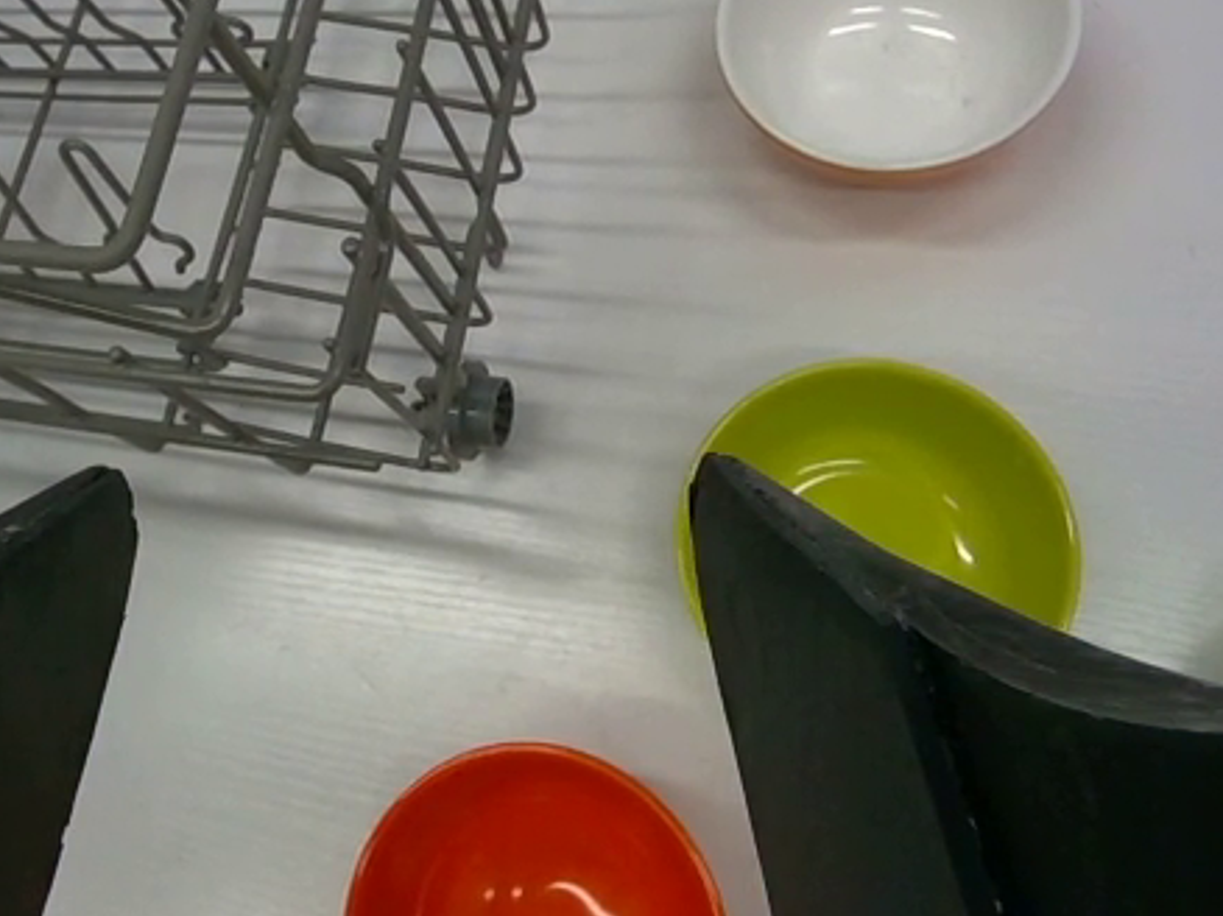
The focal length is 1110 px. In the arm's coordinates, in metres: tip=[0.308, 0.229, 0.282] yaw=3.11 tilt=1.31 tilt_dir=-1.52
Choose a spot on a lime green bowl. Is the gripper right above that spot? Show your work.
Lime green bowl: at (900, 451)
Spot straight below the gripper: (648, 700)
Error right in the picture: about 0.091 m
Error up in the picture: about 0.073 m
Picture right, in the arm's axes = (cos(yaw), sin(yaw)) = (cos(3.11), sin(3.11)) = (-1.000, 0.032)
Picture up, in the arm's axes = (-sin(yaw), cos(yaw)) = (-0.032, -1.000)
Move = error right * picture right + error up * picture up = 0.091 * (-1.000, 0.032) + 0.073 * (-0.032, -1.000) = (-0.093, -0.070) m
Target = tip + move = (0.308, 0.229) + (-0.093, -0.070) = (0.215, 0.159) m
Distance to move = sqrt((-0.093)^2 + (-0.070)^2) = 0.116 m
Lined up (within 0.02 m)? 0.116 >= 0.02, so no
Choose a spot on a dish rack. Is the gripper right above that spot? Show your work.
Dish rack: at (87, 20)
Spot straight below the gripper: (648, 700)
Error right in the picture: about -0.232 m
Error up in the picture: about 0.310 m
Picture right, in the arm's axes = (cos(yaw), sin(yaw)) = (cos(3.11), sin(3.11)) = (-1.000, 0.032)
Picture up, in the arm's axes = (-sin(yaw), cos(yaw)) = (-0.032, -1.000)
Move = error right * picture right + error up * picture up = -0.232 * (-1.000, 0.032) + 0.310 * (-0.032, -1.000) = (0.222, -0.317) m
Target = tip + move = (0.308, 0.229) + (0.222, -0.317) = (0.530, -0.088) m
Distance to move = sqrt(0.222^2 + (-0.317)^2) = 0.387 m
Lined up (within 0.02 m)? 0.387 >= 0.02, so no
